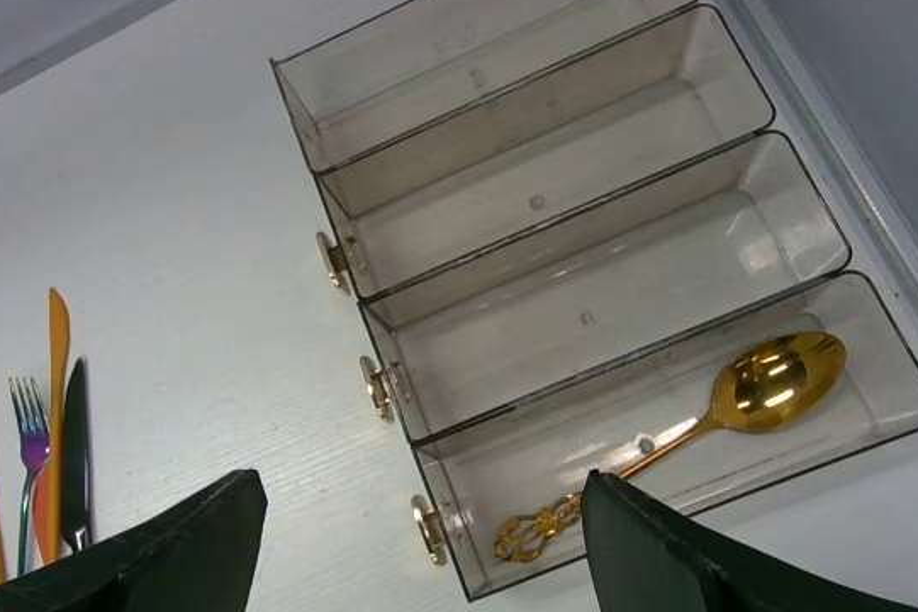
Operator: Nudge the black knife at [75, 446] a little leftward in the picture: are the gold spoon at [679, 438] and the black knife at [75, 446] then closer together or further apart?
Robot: further apart
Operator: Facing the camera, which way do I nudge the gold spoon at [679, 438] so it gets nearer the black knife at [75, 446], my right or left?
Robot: right
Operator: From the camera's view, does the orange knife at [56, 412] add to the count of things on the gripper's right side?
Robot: no
